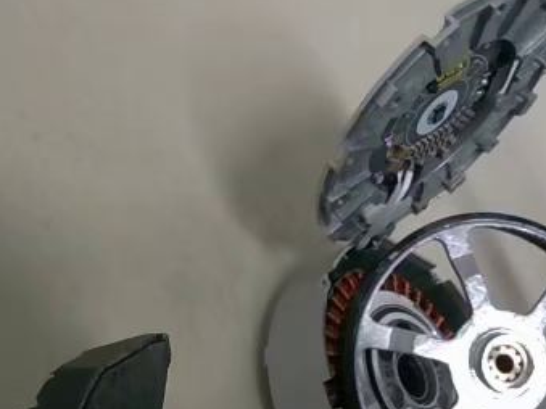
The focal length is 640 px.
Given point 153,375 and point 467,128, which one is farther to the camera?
point 467,128

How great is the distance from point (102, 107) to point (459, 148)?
101 mm

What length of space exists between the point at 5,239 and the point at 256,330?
7.4cm

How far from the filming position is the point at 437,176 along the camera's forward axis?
0.188m

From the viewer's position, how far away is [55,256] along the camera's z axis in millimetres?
149

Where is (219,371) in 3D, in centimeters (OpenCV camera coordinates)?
(-1.4, 4.5, 16.7)

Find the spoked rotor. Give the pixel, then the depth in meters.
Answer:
(501, 363), 0.167 meters

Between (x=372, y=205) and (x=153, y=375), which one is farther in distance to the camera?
(x=372, y=205)

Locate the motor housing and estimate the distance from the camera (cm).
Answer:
(300,404), 17.0 cm

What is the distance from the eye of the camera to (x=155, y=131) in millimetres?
190

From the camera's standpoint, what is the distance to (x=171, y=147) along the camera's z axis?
0.630 ft

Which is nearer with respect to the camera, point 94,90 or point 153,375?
point 153,375

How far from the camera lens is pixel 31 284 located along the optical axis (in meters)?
0.142

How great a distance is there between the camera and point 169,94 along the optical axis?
20.1cm

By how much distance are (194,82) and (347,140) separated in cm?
7.7

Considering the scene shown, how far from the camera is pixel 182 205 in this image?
18.5 centimetres

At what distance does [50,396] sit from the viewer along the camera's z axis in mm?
74

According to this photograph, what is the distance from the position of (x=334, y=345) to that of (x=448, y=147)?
0.065m

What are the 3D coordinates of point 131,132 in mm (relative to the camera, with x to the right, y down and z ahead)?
(-39, -20, 183)
